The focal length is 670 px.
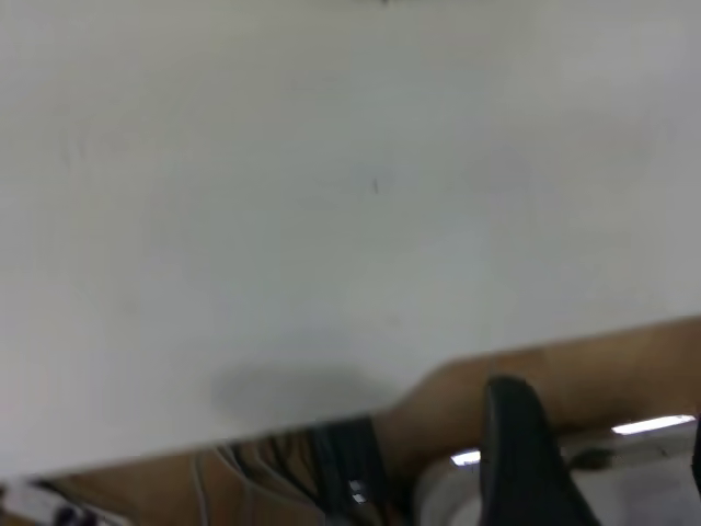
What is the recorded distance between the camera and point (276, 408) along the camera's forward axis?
44.2 cm

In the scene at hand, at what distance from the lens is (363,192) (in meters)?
0.464

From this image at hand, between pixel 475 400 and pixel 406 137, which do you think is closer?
pixel 406 137

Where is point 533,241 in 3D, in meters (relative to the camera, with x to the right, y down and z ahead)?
(0.122, -0.020, 0.465)

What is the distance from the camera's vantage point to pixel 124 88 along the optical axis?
46.6 centimetres

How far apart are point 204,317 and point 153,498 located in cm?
92.5

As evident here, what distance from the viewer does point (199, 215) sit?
1.499 ft

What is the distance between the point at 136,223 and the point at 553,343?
294 millimetres

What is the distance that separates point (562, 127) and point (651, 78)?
0.242ft

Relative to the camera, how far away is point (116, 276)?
1.472ft

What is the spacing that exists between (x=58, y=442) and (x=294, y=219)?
20.8 centimetres

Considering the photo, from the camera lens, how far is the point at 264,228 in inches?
18.01

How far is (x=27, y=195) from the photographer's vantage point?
453 mm

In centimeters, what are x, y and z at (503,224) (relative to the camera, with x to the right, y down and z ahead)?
(10.1, -3.3, 46.5)

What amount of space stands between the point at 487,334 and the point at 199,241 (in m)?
0.205

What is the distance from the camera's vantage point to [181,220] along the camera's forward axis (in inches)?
17.94

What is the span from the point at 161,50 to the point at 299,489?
3.166 ft

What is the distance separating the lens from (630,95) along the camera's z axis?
48.0cm

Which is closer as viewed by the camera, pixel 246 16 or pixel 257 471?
pixel 246 16

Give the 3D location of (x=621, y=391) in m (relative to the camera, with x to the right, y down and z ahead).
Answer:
(0.497, 0.228, 1.277)
